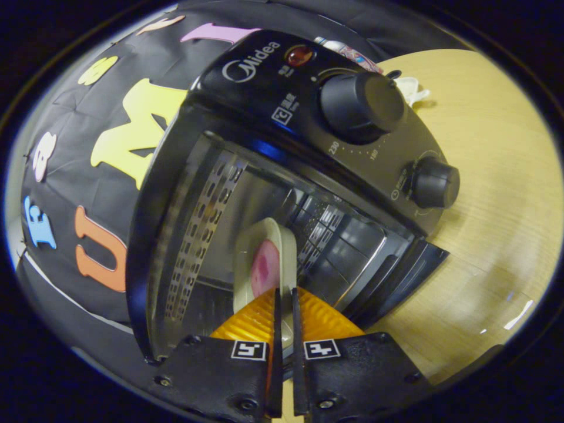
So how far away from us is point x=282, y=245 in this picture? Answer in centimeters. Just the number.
14.8

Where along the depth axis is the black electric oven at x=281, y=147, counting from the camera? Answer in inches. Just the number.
2.9

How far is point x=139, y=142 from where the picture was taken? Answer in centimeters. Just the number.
41.0

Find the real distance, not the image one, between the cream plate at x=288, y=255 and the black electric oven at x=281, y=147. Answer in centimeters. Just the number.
10.2

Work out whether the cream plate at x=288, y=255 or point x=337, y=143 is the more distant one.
cream plate at x=288, y=255

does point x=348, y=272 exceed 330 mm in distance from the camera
no

